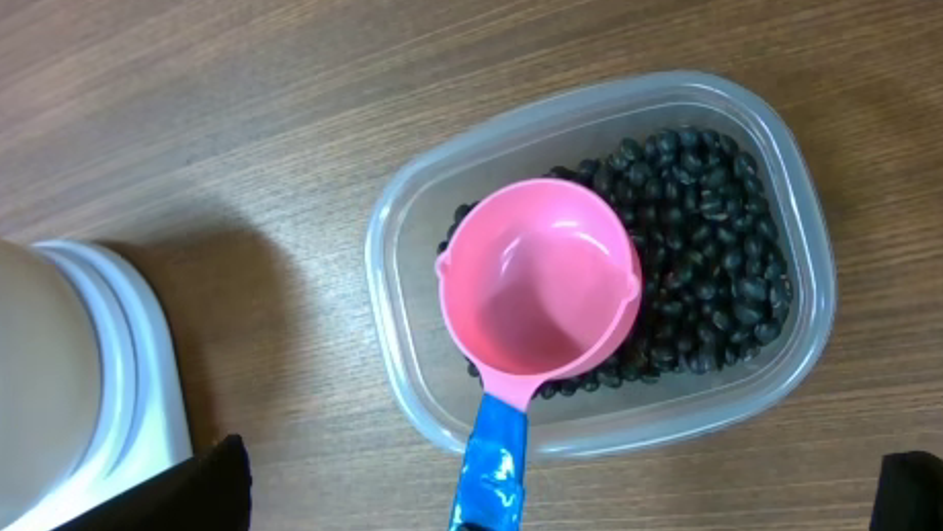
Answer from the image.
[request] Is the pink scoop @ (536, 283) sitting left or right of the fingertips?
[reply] left
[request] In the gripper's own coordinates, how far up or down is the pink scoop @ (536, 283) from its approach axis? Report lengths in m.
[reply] down: 0.056 m
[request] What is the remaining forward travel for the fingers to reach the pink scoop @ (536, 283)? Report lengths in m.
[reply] 0.162 m
